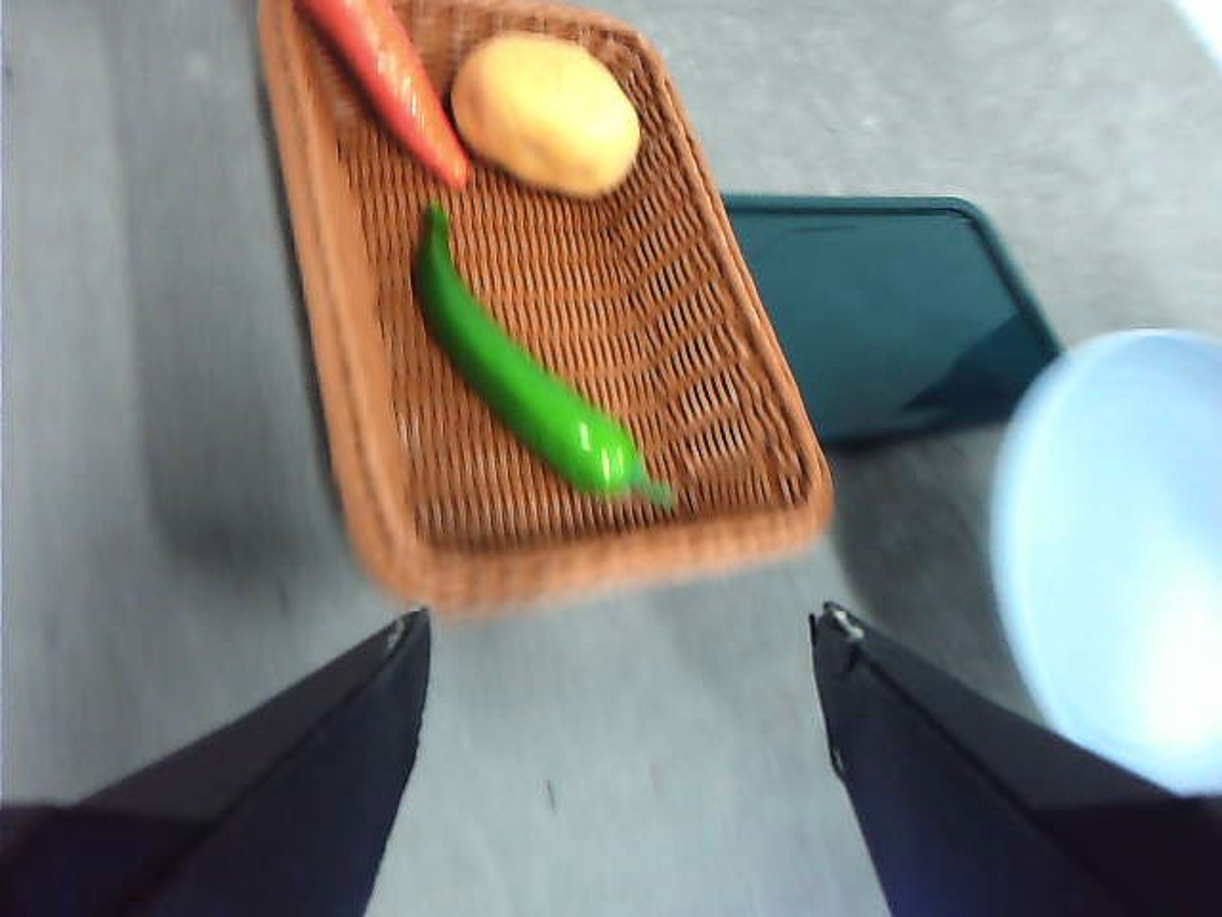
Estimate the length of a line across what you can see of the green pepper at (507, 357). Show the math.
Actual size ≈ 14.4 cm
Opposite edges: (419, 252), (623, 497)
Apparent size = √((623 - 419)² + (497 - 252)²) = 319 px
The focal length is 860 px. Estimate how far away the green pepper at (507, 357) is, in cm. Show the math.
Distance from the camera = focal length × actual size / apparent size = 860 × 14.4 / 319 = 38.8 cm
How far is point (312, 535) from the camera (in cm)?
34.1
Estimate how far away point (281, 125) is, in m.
0.349
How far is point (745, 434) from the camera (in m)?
0.385
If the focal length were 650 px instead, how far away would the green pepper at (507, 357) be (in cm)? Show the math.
Distance from the camera = focal length × actual size / apparent size = 650 × 14.4 / 319 = 29.3 cm
